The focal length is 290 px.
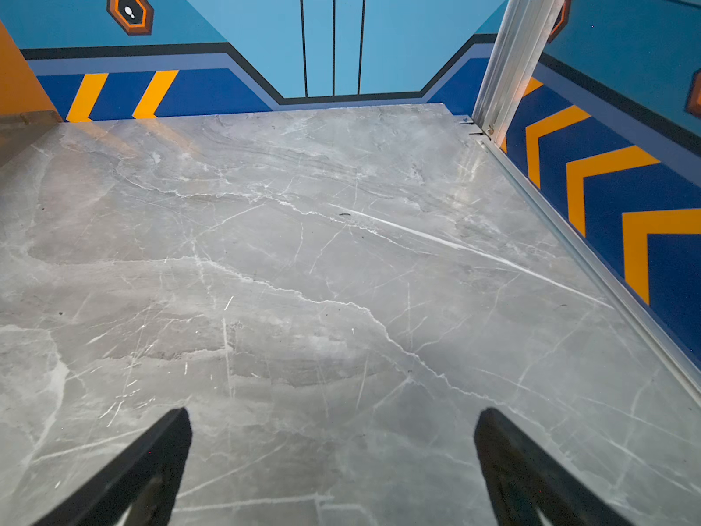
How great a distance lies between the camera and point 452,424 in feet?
0.56

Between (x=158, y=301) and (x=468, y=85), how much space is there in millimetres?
462

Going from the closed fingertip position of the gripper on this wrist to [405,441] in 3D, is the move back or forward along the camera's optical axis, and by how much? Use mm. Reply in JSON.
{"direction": "forward", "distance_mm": 70}

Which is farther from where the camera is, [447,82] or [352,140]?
[447,82]

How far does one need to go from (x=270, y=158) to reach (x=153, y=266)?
0.17 metres

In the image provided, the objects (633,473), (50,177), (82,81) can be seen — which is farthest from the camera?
(82,81)

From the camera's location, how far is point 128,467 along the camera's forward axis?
6.7cm

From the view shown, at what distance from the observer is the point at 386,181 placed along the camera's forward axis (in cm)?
31.2

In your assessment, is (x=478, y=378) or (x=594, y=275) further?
(x=594, y=275)

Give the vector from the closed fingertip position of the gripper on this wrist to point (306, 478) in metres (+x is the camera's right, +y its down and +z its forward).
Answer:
(-0.015, 0.054, 0.056)

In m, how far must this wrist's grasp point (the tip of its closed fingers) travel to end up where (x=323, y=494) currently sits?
0.08

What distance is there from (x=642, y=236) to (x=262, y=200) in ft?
1.15

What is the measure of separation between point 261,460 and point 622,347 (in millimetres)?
238

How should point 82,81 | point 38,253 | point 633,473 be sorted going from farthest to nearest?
point 82,81 → point 38,253 → point 633,473

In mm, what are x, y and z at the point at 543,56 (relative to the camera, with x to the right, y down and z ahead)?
(231, -233, 365)

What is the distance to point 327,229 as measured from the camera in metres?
0.26

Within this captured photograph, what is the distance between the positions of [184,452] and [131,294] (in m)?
0.17

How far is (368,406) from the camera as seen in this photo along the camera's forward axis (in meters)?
0.17

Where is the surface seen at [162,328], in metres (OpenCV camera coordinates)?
(-0.128, 0.042, 0.194)

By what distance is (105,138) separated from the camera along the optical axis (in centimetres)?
33.8

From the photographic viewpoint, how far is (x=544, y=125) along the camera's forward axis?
14.75 inches

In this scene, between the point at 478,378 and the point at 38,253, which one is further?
the point at 38,253

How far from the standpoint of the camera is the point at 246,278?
8.80 inches

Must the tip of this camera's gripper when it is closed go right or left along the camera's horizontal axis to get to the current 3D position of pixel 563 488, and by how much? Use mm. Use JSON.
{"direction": "right", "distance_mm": 52}

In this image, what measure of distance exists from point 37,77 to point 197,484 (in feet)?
1.53

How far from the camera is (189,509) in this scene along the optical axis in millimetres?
140

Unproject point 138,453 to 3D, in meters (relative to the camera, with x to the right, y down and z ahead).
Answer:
(-0.053, 0.044, 0.071)
